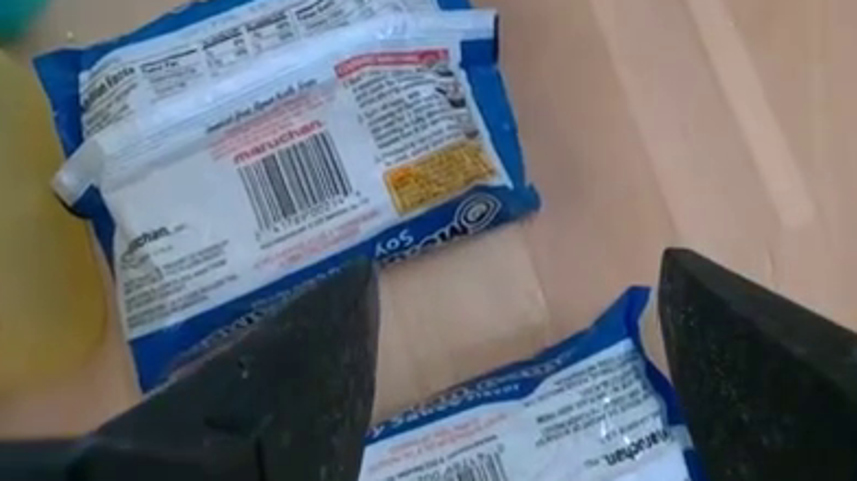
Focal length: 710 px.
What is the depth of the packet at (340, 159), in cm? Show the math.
True span ≈ 13.3 cm
Opposite edges: (112, 265), (501, 85)
Apparent span = √((501 − 112)² + (265 − 85)²) = 429 px
Depth = focal length × true span ÷ apparent span = 710 × 13.3 ÷ 429 = 22.0 cm
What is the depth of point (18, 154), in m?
0.216
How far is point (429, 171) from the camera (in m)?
0.213
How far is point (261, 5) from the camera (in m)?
0.232
